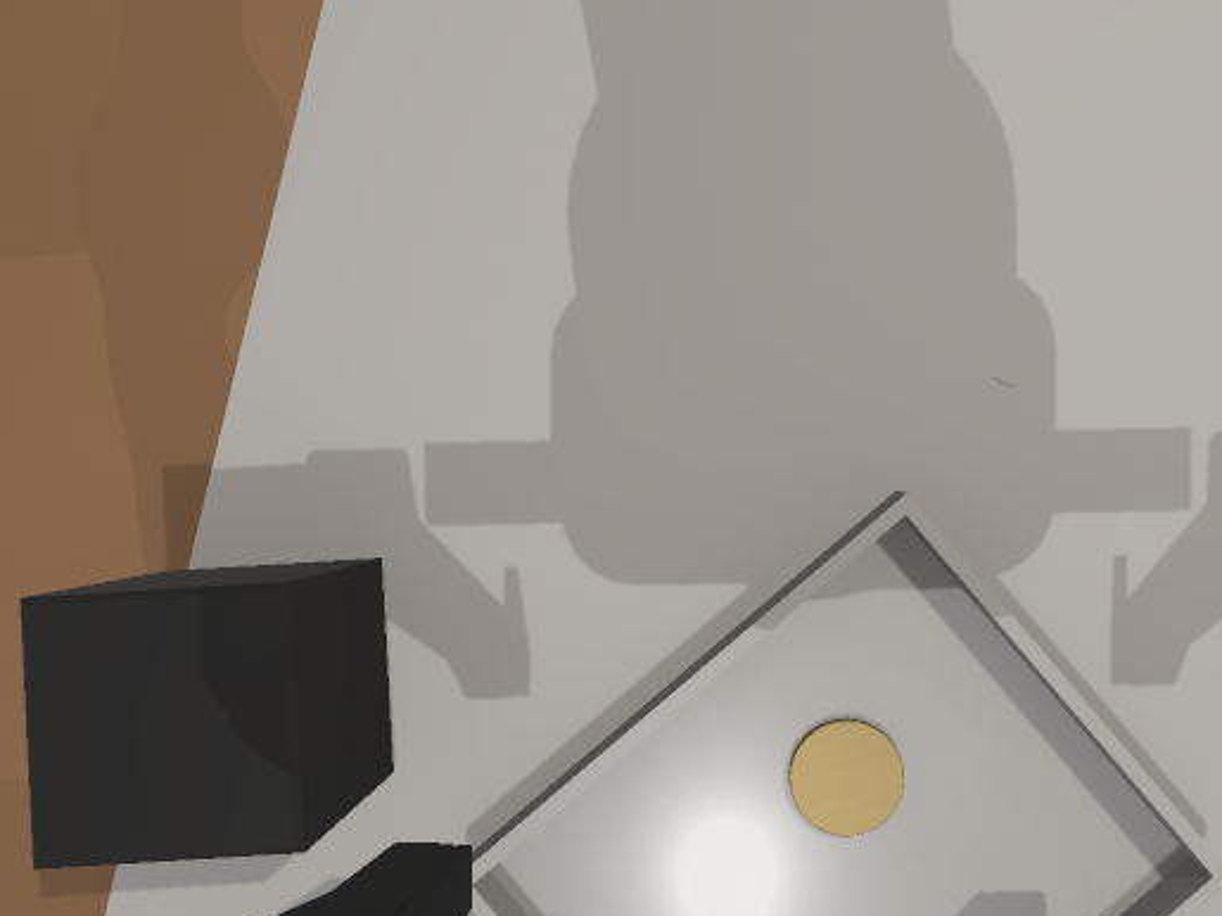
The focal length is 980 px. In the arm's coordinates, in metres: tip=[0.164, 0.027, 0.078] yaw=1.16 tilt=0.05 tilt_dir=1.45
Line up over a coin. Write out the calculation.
Coin: at (845, 777)
Going straight down, the gripper lands at: (818, 785)
Error right in the picture ≈ 0.005 m
Error up in the picture ≈ 0.001 m
Picture right, in the arm's axes = (cos(yaw), sin(yaw)) = (cos(1.16), sin(1.16)) = (0.399, 0.917)
Picture up, in the arm's axes = (-sin(yaw), cos(yaw)) = (-0.917, 0.399)
Move = error right · picture right + error up · picture up = 0.005 · (0.399, 0.917) + 0.001 · (-0.917, 0.399) = (0.001, 0.005) m
Goal = tip + move = (0.164, 0.027) + (0.001, 0.005) = (0.165, 0.032) m
Distance to move = √(0.001² + 0.005²) = 0.005 m
Lined up to begin with (within 0.02 m)? 0.005 < 0.02, so yes
